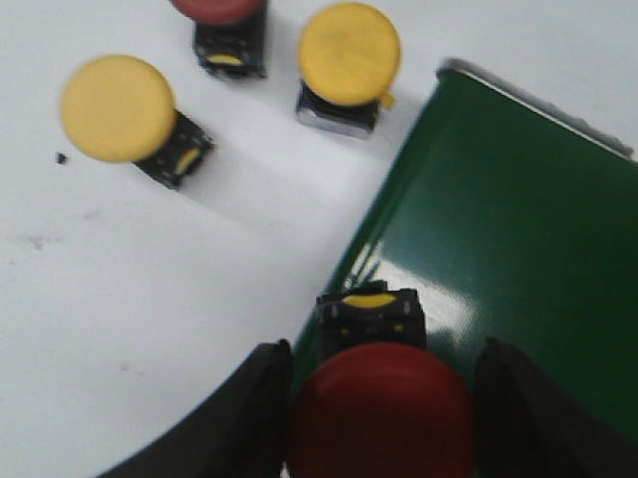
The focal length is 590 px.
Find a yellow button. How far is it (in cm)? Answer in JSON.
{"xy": [118, 113], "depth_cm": 20.5}
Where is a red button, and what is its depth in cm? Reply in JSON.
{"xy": [382, 417], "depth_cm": 11.3}
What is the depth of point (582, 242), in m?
0.23
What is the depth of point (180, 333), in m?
0.28
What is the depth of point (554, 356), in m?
0.22
